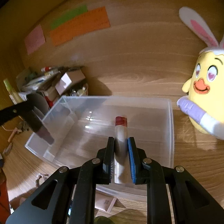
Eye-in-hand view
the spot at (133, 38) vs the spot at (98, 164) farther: The spot at (133, 38)
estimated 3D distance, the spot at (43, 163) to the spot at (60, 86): 224 millimeters
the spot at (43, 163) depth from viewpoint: 211 millimeters
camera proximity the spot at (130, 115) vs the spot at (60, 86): The spot at (130, 115)
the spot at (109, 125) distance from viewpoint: 257 millimeters
